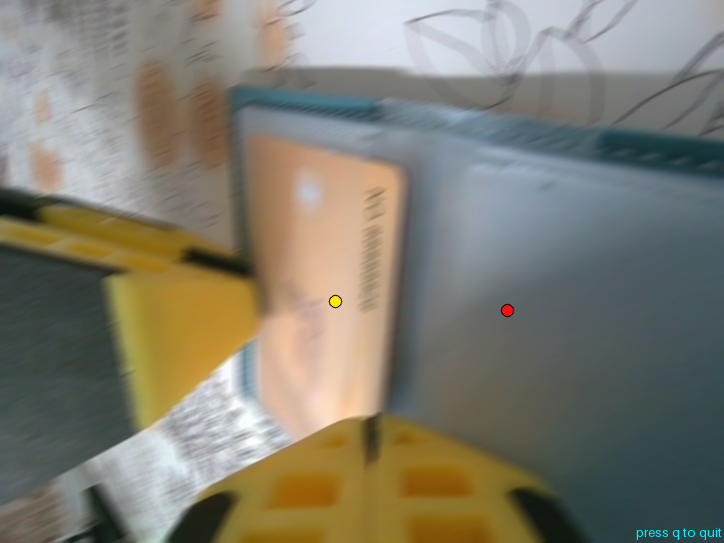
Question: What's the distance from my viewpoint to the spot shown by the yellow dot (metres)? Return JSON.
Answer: {"estimate_m": 0.10}

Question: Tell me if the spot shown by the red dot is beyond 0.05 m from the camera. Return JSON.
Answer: {"estimate": true}

